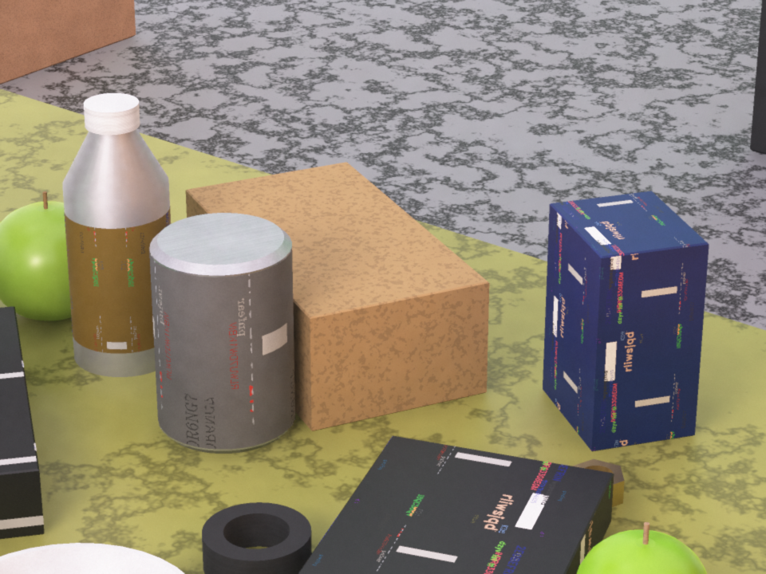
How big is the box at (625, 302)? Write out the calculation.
Physical span ~ 13.6 cm
Edges: (620, 447), (630, 193)
Span in pixels = sqrt((630 - 620)**2 + (447 - 193)**2) = 254 px
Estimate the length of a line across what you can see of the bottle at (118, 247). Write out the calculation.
Physical span ~ 16.0 cm
Edges: (110, 93), (126, 376)
Span in pixels = sqrt((126 - 110)**2 + (376 - 93)**2) = 283 px
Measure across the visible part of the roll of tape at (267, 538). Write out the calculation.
Physical span ~ 5.2 cm
Edges: (202, 538), (310, 538)
Span in pixels = 310 - 202 = 108 px
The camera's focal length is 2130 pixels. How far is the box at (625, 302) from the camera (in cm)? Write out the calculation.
Distance = focal length * physical span / span in pixels = 2130 * 13.6 / 254 = 114.0 cm
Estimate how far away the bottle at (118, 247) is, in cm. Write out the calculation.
Distance = focal length * physical span / span in pixels = 2130 * 16.0 / 283 = 120.4 cm
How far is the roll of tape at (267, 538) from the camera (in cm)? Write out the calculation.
Distance = focal length * physical span / span in pixels = 2130 * 5.2 / 108 = 102.6 cm
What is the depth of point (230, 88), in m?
3.763
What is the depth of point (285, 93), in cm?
374.2
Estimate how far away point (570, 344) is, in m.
1.136
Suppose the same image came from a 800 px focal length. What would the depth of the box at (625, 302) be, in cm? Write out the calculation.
Distance = focal length * physical span / span in pixels = 800 * 13.6 / 254 = 42.8 cm
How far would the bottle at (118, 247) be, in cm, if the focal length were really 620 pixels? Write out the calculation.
Distance = focal length * physical span / span in pixels = 620 * 16.0 / 283 = 35.1 cm
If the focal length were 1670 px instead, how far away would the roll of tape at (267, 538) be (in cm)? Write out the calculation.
Distance = focal length * physical span / span in pixels = 1670 * 5.2 / 108 = 80.4 cm
